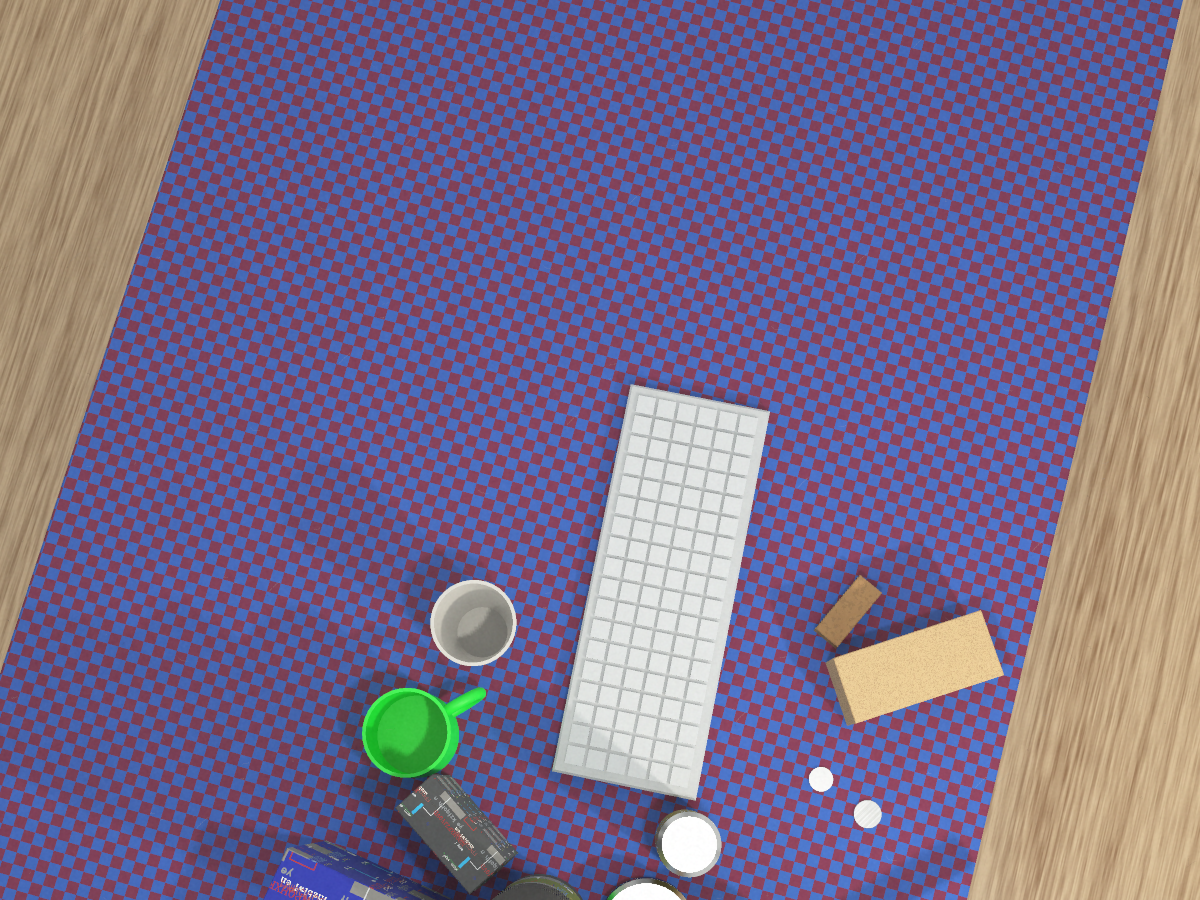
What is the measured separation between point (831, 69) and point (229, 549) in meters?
0.72

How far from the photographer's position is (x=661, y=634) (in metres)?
1.74

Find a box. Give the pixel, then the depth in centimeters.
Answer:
(914, 668), 167.8 centimeters

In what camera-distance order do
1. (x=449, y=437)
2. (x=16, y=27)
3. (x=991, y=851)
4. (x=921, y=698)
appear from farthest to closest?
1. (x=16, y=27)
2. (x=991, y=851)
3. (x=449, y=437)
4. (x=921, y=698)

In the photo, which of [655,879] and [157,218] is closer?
[655,879]

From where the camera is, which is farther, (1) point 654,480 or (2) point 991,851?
(2) point 991,851

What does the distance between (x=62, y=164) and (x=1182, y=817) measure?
169.8 centimetres

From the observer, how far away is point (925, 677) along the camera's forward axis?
5.501 feet

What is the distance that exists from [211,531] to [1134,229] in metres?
1.39

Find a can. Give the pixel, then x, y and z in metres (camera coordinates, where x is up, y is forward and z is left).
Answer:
[688,843], at (-0.323, 1.591, -0.073)

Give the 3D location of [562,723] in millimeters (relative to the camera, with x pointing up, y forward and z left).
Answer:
(-244, 1730, 33)

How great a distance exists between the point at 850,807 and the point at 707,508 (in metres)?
0.29

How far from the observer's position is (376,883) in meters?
1.56

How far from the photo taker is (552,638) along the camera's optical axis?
1.75m

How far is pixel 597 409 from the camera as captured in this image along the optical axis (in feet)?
5.87

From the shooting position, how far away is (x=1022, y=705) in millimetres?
2476

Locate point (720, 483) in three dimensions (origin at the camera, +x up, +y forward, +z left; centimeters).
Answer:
(-3.0, 176.0, -10.9)

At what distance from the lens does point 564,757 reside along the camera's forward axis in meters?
1.72

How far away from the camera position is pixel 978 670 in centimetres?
167.7
